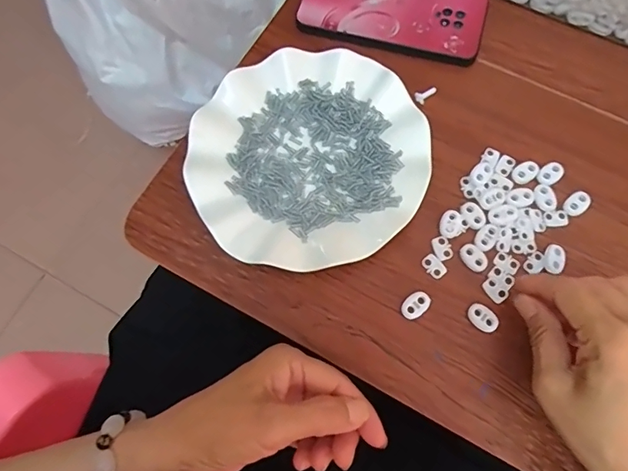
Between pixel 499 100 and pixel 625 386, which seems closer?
pixel 625 386

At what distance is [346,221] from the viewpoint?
350 millimetres

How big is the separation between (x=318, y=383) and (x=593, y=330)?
0.529ft

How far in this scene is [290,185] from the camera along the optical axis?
1.200 ft

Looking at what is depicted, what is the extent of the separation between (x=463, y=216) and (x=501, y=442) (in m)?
0.162

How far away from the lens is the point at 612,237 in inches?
13.24

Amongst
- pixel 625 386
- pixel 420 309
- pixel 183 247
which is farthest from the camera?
pixel 183 247

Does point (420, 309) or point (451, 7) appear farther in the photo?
point (451, 7)

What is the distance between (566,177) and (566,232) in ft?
0.147

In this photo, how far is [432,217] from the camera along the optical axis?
352mm

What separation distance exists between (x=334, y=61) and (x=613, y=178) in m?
0.245

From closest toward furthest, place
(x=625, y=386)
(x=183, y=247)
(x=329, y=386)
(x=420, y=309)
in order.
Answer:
(x=625, y=386) < (x=329, y=386) < (x=420, y=309) < (x=183, y=247)

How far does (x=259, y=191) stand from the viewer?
14.35 inches

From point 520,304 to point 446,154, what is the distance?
0.136m

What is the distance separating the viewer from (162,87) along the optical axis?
0.712 meters

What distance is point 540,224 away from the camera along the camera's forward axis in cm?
34.2

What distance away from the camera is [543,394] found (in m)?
0.258

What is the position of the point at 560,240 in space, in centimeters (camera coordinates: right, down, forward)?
(19.1, 0.4, 34.0)

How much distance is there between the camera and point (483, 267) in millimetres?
335

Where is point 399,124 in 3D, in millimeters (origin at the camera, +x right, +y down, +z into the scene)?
(69, -89, 364)

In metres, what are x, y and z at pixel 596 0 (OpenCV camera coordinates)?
(0.238, -0.198, 0.364)

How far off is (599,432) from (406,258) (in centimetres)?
16.2
